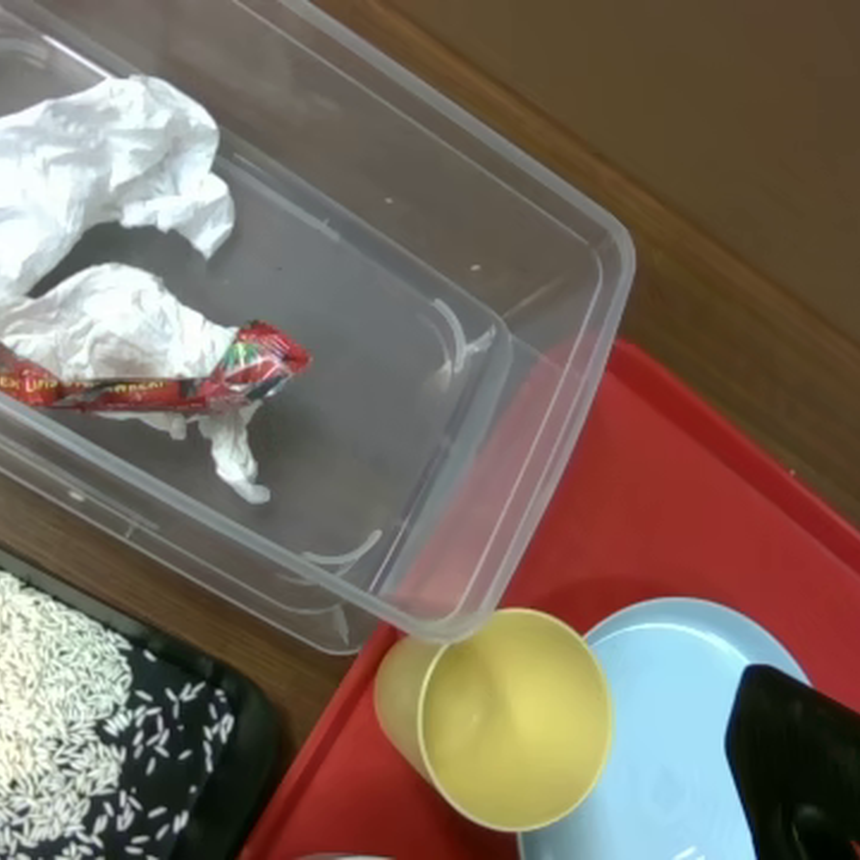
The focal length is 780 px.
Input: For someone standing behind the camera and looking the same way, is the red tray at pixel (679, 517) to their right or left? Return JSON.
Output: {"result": "right"}
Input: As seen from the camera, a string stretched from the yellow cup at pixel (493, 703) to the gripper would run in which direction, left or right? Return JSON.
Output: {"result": "left"}
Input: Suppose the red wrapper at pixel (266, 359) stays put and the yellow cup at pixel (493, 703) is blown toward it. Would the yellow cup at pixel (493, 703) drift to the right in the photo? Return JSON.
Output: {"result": "no"}
